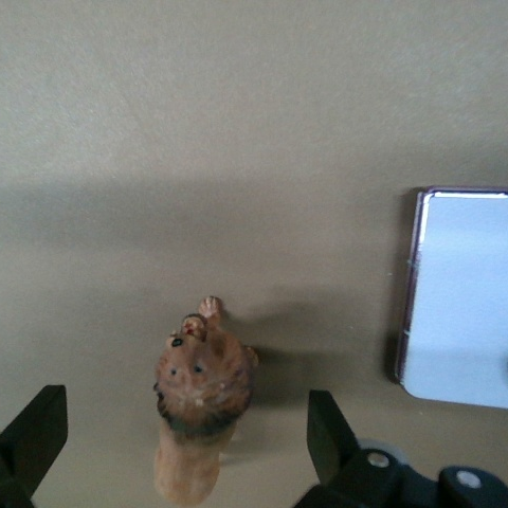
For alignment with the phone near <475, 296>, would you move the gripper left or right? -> right
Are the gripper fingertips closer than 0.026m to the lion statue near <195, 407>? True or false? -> False.
